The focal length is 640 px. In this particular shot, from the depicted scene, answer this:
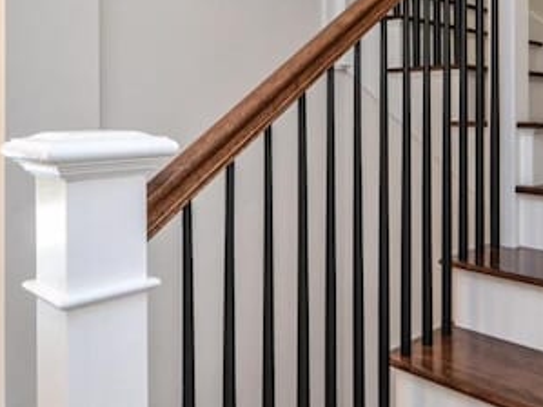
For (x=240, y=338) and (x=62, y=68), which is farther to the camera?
(x=240, y=338)

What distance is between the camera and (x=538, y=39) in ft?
9.34

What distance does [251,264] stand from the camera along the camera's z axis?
2122 mm

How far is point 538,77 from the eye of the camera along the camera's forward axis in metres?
2.17

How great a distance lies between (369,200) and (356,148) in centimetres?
100

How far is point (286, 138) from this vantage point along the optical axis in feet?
7.00

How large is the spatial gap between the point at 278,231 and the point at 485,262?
0.78 metres

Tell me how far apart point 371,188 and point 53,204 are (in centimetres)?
147

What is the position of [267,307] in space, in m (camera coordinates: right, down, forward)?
(0.00, 0.19, 1.20)

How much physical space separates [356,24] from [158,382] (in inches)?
48.3

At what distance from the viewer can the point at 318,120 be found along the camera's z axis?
2.17m

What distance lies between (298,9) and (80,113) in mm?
823

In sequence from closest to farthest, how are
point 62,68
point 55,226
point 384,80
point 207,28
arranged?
point 55,226 → point 384,80 → point 62,68 → point 207,28

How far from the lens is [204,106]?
1.95 meters

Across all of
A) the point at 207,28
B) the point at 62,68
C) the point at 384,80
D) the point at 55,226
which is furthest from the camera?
the point at 207,28

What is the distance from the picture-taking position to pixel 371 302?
235cm

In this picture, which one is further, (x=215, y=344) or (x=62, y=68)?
(x=215, y=344)

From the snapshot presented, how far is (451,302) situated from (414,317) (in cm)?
84

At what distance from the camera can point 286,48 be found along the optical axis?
6.88 feet

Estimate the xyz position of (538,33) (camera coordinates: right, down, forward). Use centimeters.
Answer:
(128, -81, 283)

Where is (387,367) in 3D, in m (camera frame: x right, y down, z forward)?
(0.26, 0.36, 1.43)

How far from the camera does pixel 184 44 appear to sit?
6.19 feet

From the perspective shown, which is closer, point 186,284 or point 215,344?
point 186,284
